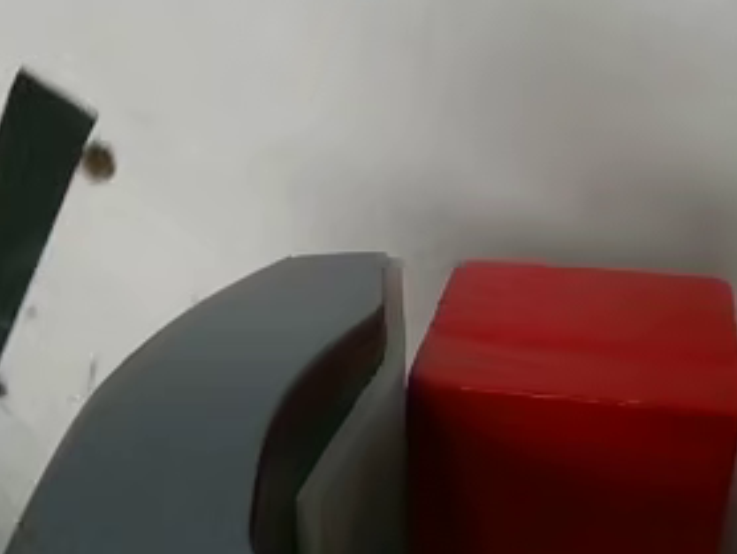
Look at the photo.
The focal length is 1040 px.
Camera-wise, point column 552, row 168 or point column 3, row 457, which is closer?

Point column 552, row 168

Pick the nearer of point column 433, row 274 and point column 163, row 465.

Point column 163, row 465

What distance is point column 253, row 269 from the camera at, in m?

0.234 m

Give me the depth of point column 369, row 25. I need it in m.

0.208 m

